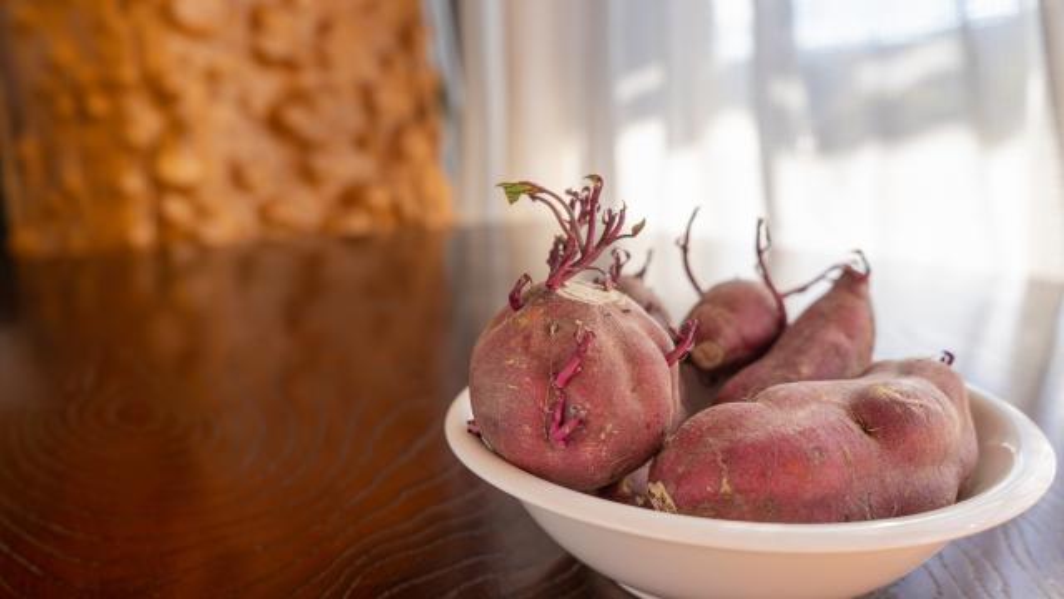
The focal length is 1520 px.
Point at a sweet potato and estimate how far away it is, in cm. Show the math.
Pixel: (825, 450)
Edge pixels: (649, 483), (971, 426)
Apparent size = √((971 − 649)² + (483 − 426)²) = 327 px
Real size ≈ 13.4 cm
Depth = focal length × real size ÷ apparent size = 1520 × 13.4 ÷ 327 = 62.3 cm
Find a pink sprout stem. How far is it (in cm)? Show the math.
Pixel: (559, 388)
Edge pixels: (556, 443), (582, 330)
Apparent size = √((582 − 556)² + (443 − 330)²) = 116 px
Real size ≈ 4.8 cm
Depth = focal length × real size ÷ apparent size = 1520 × 4.8 ÷ 116 = 62.9 cm
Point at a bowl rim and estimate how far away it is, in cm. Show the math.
Pixel: (783, 534)
Edge pixels: (459, 460), (1038, 499)
Apparent size = √((1038 − 459)² + (499 − 460)²) = 580 px
Real size ≈ 22.8 cm
Depth = focal length × real size ÷ apparent size = 1520 × 22.8 ÷ 580 = 59.8 cm
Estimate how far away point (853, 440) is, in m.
0.62
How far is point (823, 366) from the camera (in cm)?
71.9
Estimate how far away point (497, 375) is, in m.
0.64
